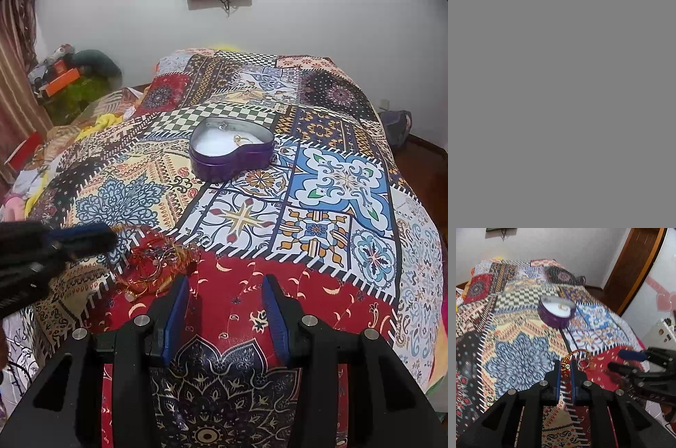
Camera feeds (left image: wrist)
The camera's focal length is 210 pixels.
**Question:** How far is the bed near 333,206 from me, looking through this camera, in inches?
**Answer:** 7.5 inches.

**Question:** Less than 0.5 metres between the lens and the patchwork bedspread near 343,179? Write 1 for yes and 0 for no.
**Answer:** 1

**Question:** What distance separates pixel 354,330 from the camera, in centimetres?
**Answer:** 11.1 centimetres.

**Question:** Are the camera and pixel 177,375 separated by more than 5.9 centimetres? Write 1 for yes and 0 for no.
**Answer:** 1

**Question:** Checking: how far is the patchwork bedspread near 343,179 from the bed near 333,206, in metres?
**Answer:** 0.056 metres.

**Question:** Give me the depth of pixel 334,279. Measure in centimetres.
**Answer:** 13.3 centimetres.

